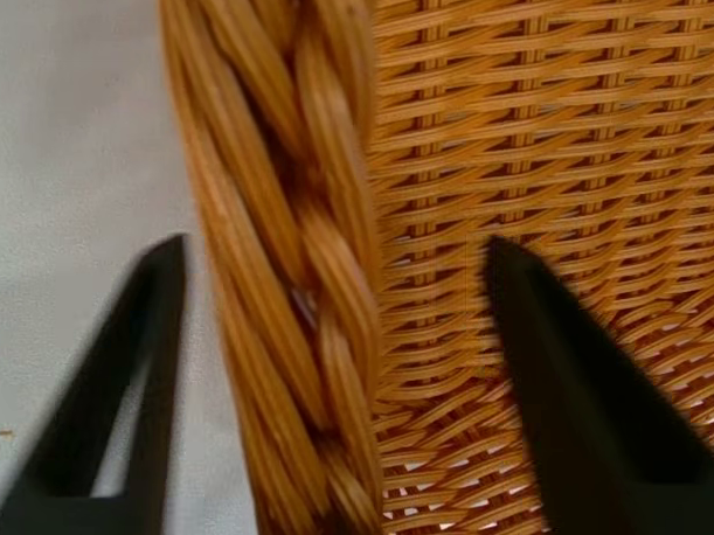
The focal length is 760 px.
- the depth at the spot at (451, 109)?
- The distance between the lens and the spot at (451, 109) is 16.7cm.
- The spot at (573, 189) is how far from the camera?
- The photo places the spot at (573, 189) at a depth of 19.2cm.
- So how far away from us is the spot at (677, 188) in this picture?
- In this image, the depth of the spot at (677, 188) is roughly 20.9cm.
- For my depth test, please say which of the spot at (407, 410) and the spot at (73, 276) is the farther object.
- Depth comparison of the spot at (407, 410) and the spot at (73, 276): the farther is the spot at (407, 410).
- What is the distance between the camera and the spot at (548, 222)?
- The spot at (548, 222) sits 19.2cm from the camera.
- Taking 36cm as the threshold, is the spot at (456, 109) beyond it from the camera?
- No
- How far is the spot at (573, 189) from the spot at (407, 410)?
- The actual distance between the spot at (573, 189) and the spot at (407, 410) is close to 6.9cm.
